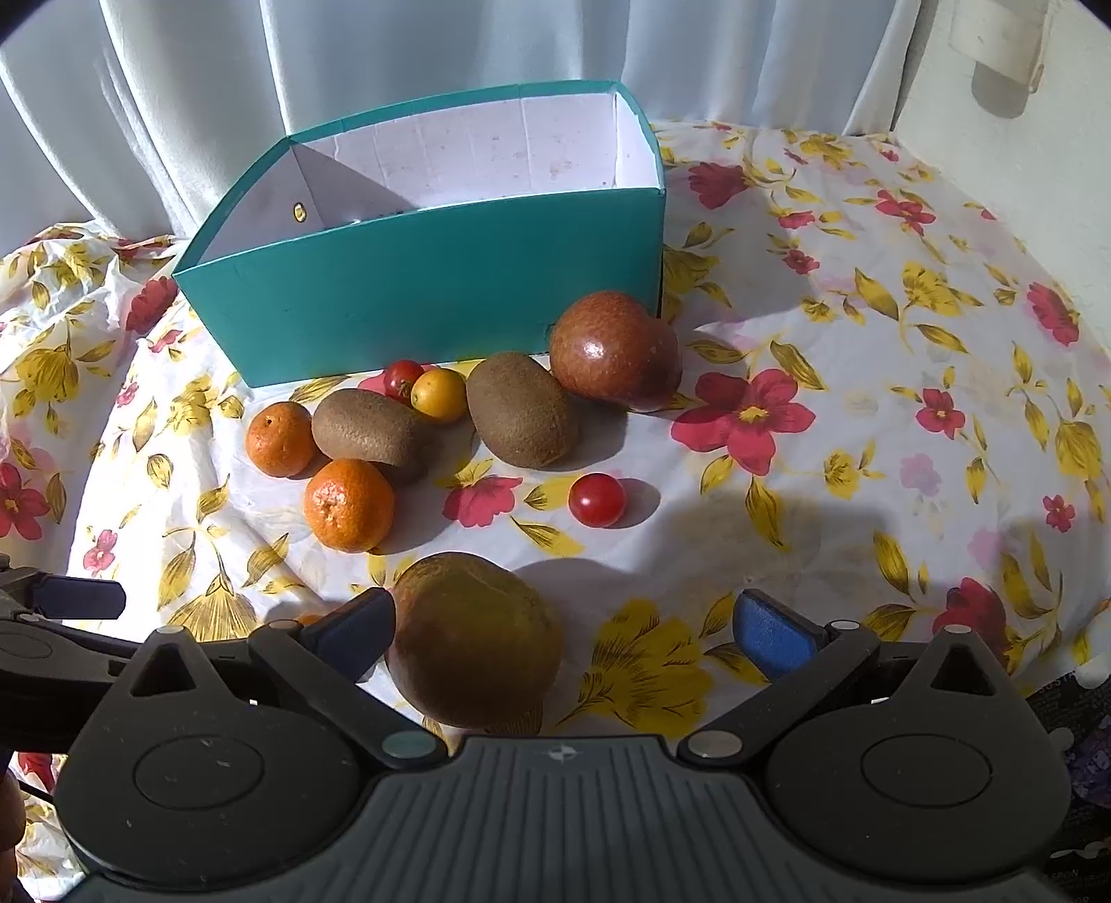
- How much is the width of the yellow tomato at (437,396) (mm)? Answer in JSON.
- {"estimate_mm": 29}
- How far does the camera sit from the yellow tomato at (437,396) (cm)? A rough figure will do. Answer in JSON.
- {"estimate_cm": 27}
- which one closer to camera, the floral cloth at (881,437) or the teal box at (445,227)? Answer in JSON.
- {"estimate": "teal box"}
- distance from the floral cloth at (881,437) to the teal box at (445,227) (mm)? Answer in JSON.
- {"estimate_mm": 264}
